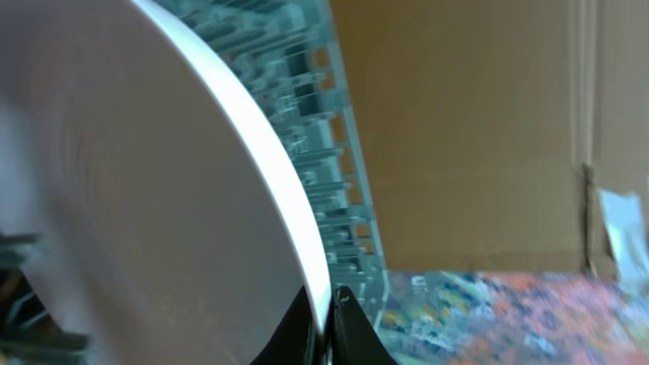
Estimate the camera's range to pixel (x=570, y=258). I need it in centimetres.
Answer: 63.2 cm.
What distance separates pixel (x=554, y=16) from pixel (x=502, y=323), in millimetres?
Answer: 627 mm.
